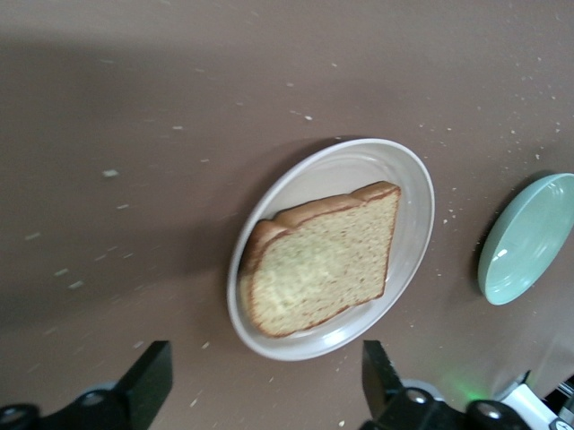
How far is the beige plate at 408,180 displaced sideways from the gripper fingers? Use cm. Roughly 11.1 cm to the right.
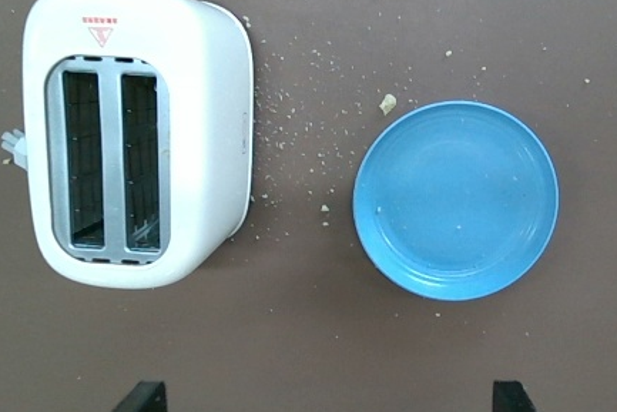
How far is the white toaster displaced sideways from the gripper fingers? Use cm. Roughly 15.9 cm to the left.
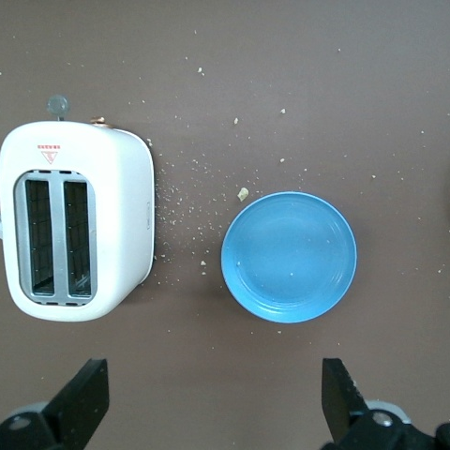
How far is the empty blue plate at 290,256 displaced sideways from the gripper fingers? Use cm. Roughly 8.7 cm to the right.
